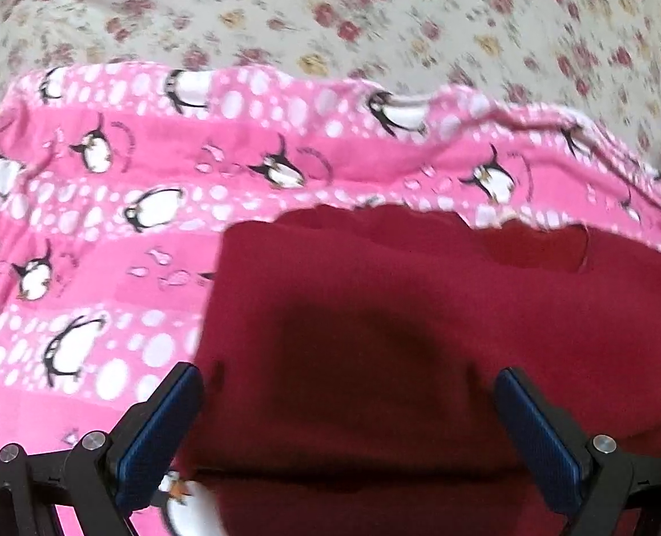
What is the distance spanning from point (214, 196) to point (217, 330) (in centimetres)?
15.7

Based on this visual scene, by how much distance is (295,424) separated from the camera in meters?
0.12

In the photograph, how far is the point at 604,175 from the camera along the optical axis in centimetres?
28.0

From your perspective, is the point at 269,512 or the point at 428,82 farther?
the point at 428,82

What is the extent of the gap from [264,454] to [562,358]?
0.15 m

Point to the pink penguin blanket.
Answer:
(39, 242)

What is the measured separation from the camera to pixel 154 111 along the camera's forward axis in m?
0.27

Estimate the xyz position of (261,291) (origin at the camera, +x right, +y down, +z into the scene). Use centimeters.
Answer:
(-3.4, 1.2, 17.1)

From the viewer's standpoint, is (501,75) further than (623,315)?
Yes

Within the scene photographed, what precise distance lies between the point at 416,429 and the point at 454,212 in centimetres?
17.8

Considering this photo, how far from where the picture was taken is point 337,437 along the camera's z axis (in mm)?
119

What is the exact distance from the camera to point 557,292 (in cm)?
16.7

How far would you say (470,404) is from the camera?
0.422 feet

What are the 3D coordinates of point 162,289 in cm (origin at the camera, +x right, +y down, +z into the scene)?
(-10.5, 1.3, 20.3)

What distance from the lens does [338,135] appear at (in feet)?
0.91

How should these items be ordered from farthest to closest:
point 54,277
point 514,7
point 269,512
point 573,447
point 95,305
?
point 514,7
point 54,277
point 95,305
point 269,512
point 573,447

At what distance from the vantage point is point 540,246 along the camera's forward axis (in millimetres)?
221

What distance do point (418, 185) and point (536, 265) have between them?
129 millimetres
